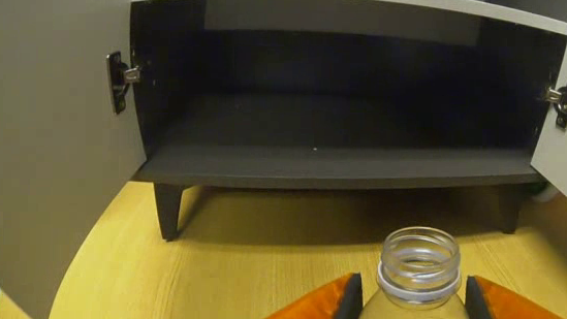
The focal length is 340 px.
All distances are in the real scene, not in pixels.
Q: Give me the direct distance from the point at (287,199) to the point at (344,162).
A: 158 millimetres
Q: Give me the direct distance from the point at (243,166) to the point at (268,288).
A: 145 millimetres
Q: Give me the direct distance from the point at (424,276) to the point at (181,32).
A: 426 millimetres
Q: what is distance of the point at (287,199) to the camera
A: 455 millimetres
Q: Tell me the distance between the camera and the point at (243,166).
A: 322 millimetres
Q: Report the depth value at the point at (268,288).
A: 329 millimetres
